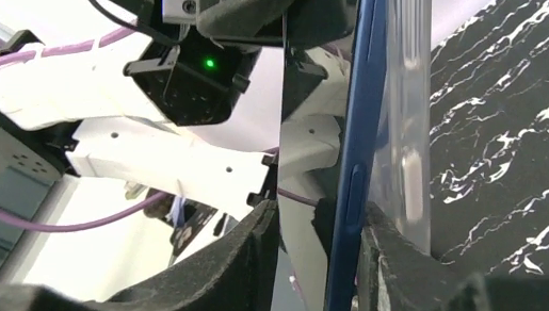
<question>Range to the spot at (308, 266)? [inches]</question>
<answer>5.3 inches</answer>
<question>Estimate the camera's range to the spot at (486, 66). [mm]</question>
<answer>525 millimetres</answer>
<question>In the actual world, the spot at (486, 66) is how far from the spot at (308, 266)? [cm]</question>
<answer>48.1 centimetres</answer>
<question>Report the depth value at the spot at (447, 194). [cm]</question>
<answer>46.4 centimetres</answer>
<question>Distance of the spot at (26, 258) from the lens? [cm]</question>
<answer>224.5 centimetres</answer>
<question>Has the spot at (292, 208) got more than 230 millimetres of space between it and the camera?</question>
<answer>no</answer>
